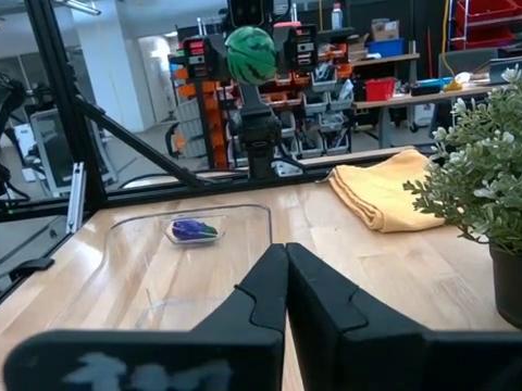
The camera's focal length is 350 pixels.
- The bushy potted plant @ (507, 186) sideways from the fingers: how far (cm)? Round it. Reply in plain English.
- Lining my fingers up with the bushy potted plant @ (507, 186) takes a sideways move of 16cm to the right.
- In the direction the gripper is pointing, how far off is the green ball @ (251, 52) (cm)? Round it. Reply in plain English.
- Depth-wise, along the approach, the green ball @ (251, 52) lies in front of the fingers by 31cm.
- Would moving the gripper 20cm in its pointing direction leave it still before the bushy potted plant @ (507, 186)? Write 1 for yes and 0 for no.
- 0
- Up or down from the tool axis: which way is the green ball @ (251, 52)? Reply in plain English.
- To aim directly at the green ball @ (251, 52), the end effector must shift, in its own frame, up.
